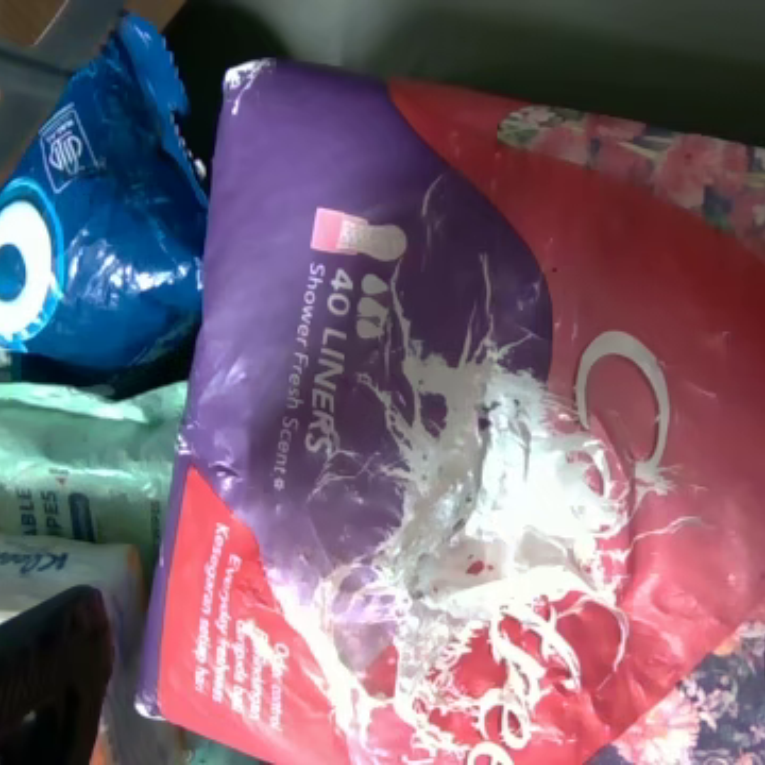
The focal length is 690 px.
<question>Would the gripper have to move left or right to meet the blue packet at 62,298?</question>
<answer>For the blue packet at 62,298, it's left.</answer>
